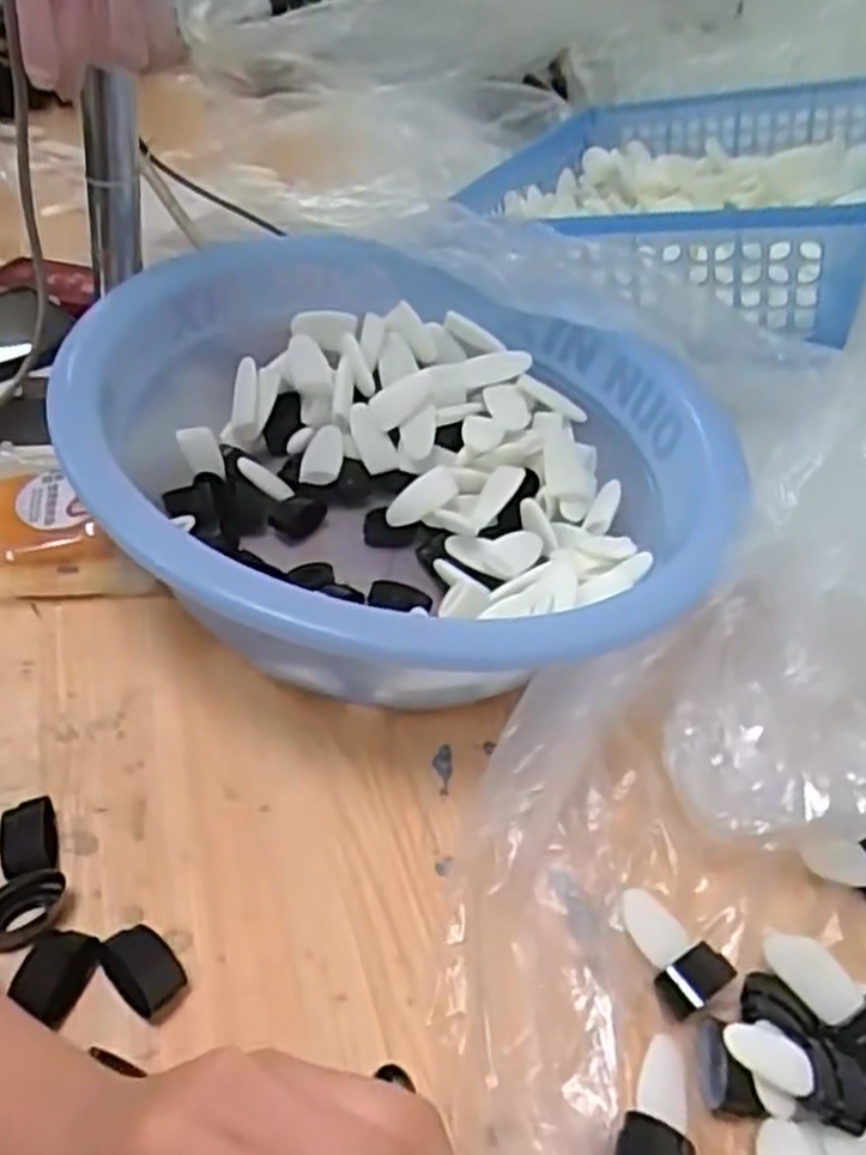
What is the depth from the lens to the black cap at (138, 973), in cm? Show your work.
Edges: (115, 933), (171, 1005)
True size parallel to the image plane ≈ 3.4 cm
Apparent size = sqrt((171 - 115)^2 + (1005 - 933)^2) = 91 px
Focal length ≈ 910 px
Distance = focal length * true size / apparent size = 910 * 3.4 / 91 = 34.0 cm
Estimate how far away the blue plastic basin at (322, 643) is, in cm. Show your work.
Edges: (57, 361), (710, 591)
True size parallel to the image plane ≈ 37.5 cm
Apparent size = sqrt((710 - 57)^2 + (591 - 361)^2) = 692 px
Distance = focal length * true size / apparent size = 910 * 37.5 / 692 = 49.3 cm
